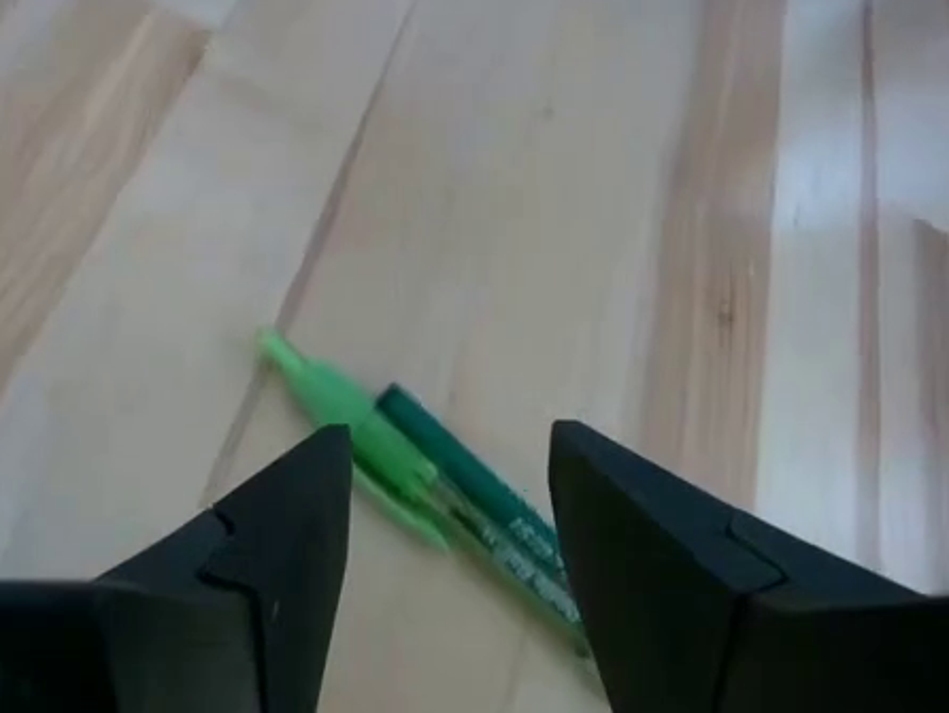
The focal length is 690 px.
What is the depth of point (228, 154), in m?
0.17
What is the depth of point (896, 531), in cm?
19.3
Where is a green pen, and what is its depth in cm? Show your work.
Position in the image: (413, 492)
Endpoints: (260, 339), (582, 654)
Span in the image = √((582 - 260)² + (654 - 339)²) = 450 px
True span ≈ 9.9 cm
Depth = focal length × true span / span in the image = 690 × 9.9 / 450 = 15.2 cm
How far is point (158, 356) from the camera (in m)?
0.15
